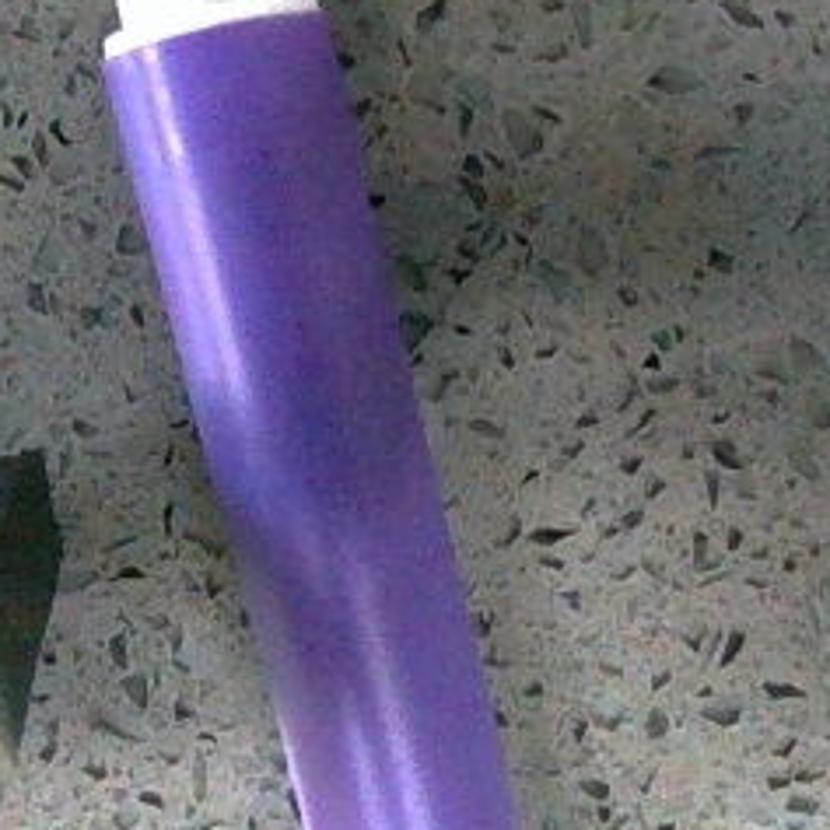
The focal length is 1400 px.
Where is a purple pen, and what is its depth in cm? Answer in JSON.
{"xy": [225, 78], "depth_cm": 9.0}
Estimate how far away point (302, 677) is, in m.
0.096
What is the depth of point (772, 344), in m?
0.107
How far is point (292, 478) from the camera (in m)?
0.093
